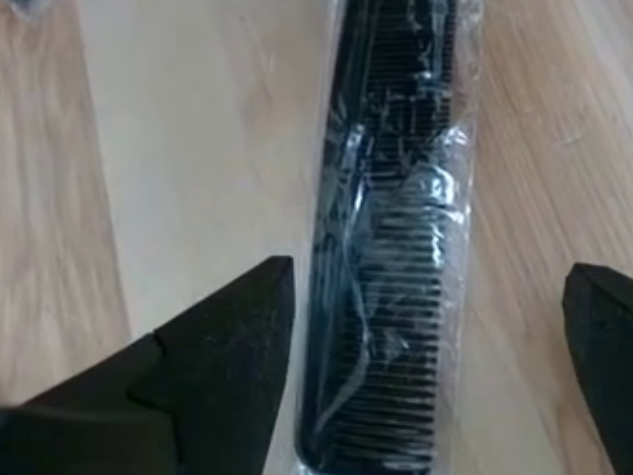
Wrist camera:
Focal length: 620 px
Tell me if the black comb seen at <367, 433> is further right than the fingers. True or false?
False
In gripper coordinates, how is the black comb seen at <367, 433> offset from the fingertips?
0.4 inches left, then 1.6 inches down, then 0.2 inches forward
